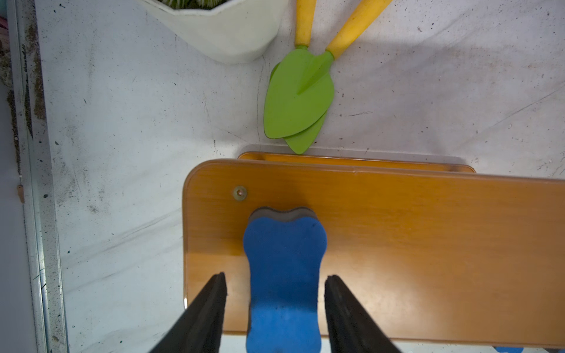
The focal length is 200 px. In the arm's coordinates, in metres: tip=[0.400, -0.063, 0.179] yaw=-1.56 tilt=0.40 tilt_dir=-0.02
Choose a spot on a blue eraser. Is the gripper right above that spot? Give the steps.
Blue eraser: pixel (284, 259)
Where the gripper would land: (278, 286)
Offset right in the image ≈ 0.003 m
Offset up in the image ≈ 0.015 m
Image right, in the arm's axes = (cos(yaw), sin(yaw)) = (cos(-1.56), sin(-1.56)) = (0.011, -1.000)
Image up, in the arm's axes = (-sin(yaw), cos(yaw)) = (1.000, 0.011)
Move = offset right × image right + offset up × image up = 0.003 × (0.011, -1.000) + 0.015 × (1.000, 0.011) = (0.015, -0.003) m
Goal = tip + move = (0.400, -0.063) + (0.015, -0.003) = (0.415, -0.066) m
Distance to move = √(0.015² + (-0.003)²) = 0.015 m
Lined up (within 0.02 m)? 0.015 < 0.02, so yes
